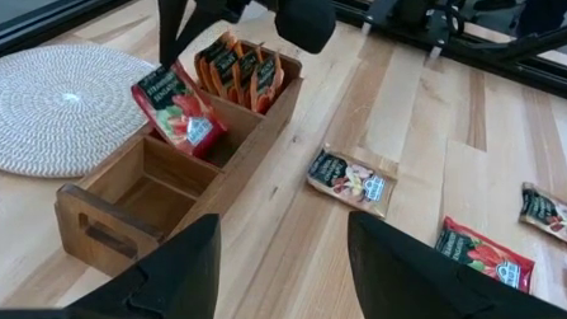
Prompt: As the camera sees it, are both 'the gripper isn't left of the red tea sachet at (463, 244)' and 'the red tea sachet at (463, 244) isn't right of the gripper' true?
Response: no

Prompt: Measured horizontally, which side edge of the photo is a longer distance from the red tea sachet at (463, 244): left or right?
Response: left

Prompt: If only the right half of the picture were kept, would the part of the wooden three-compartment tray at (152, 188) be cropped out?
Response: yes

